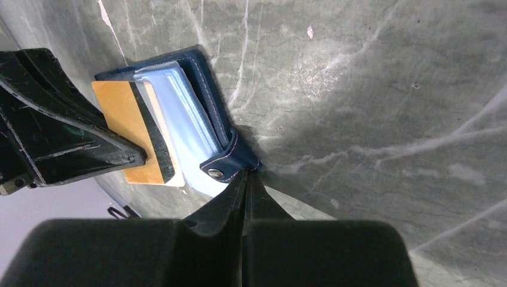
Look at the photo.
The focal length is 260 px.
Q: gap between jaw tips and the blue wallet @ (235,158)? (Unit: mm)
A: 18 millimeters
